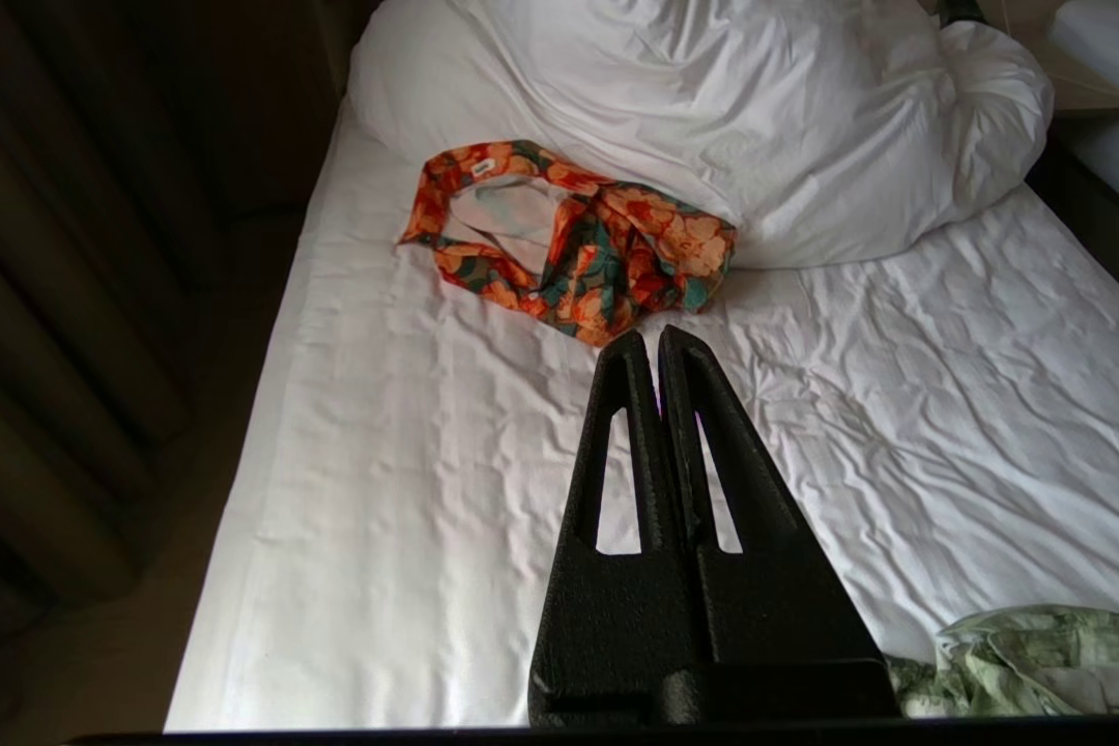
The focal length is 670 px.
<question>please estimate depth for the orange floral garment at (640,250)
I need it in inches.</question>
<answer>32.3 inches</answer>
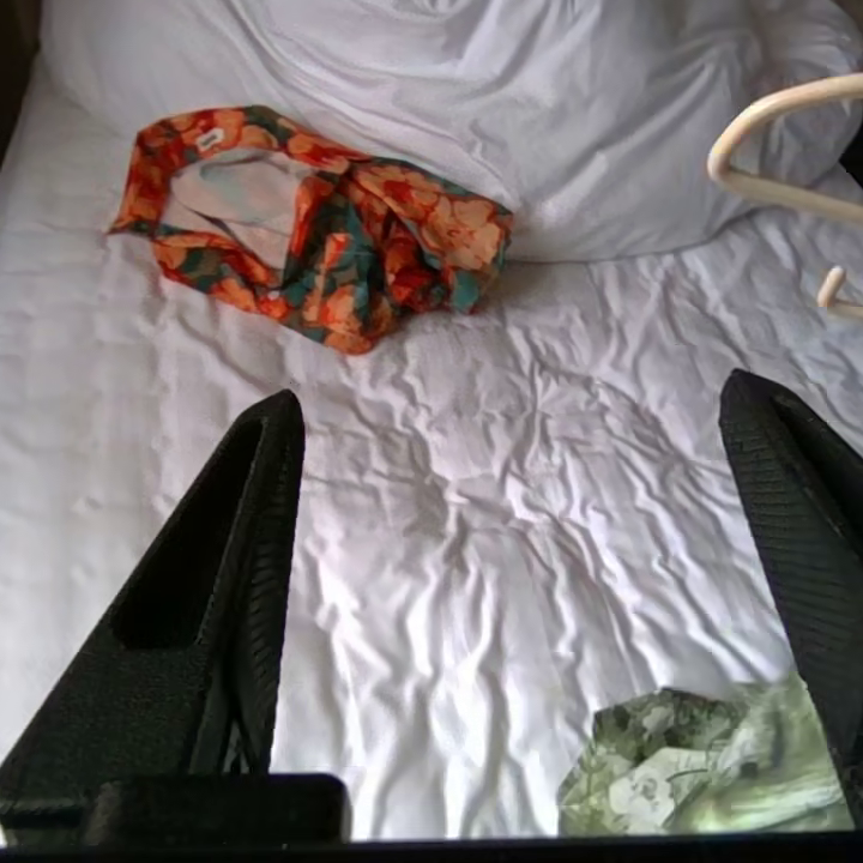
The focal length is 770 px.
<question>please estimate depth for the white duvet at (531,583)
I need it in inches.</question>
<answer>26.0 inches</answer>
